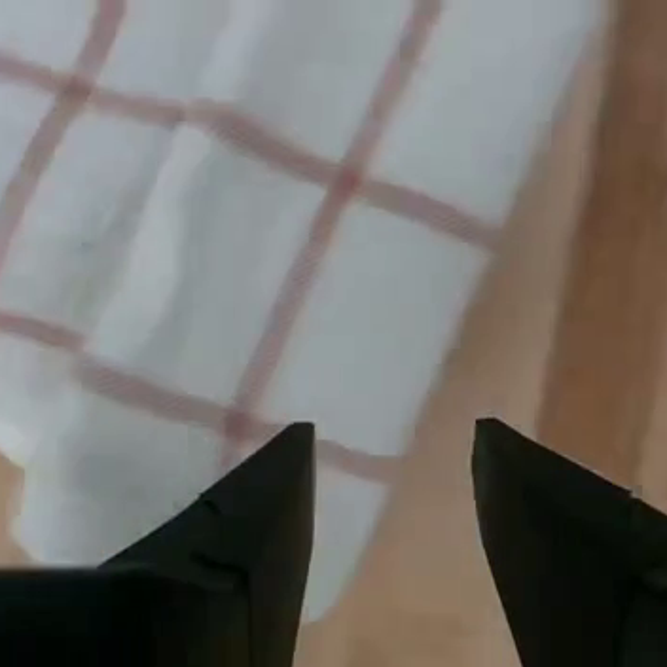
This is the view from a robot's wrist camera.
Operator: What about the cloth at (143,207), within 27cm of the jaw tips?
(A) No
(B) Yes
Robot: B
